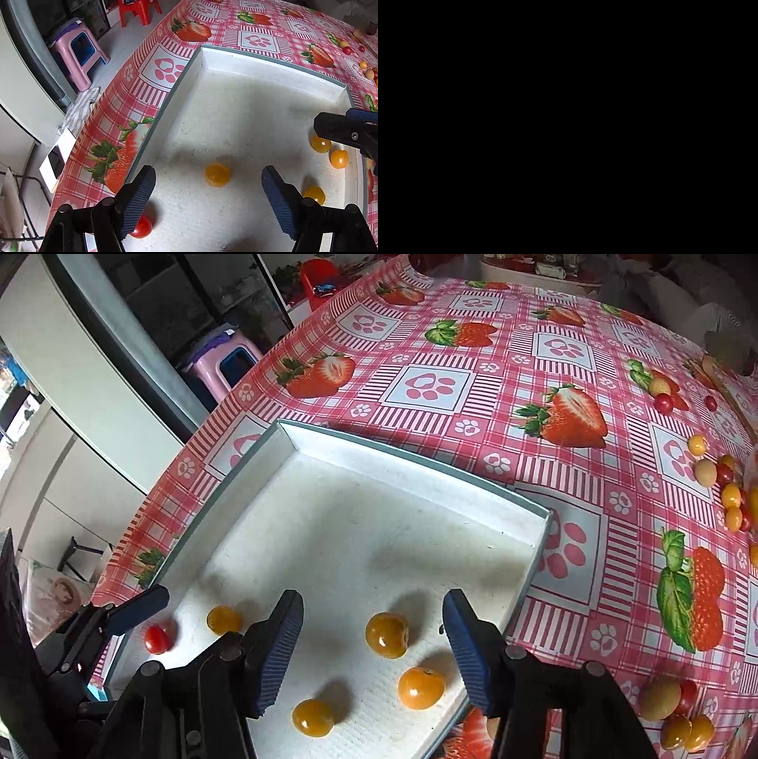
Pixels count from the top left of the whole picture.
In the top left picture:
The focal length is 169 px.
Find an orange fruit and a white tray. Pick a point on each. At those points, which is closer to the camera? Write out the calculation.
Orange fruit: pixel (217, 174), depth ~ 12.9 cm
White tray: pixel (275, 64), depth ~ 19.2 cm
Depths: 12.9 < 19.2
Answer: orange fruit
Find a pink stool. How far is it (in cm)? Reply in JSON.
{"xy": [78, 56], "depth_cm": 89.6}
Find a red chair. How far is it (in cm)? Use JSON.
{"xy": [135, 3], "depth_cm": 130.4}
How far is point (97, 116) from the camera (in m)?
0.13
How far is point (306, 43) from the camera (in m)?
0.29
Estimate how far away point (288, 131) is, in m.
0.17
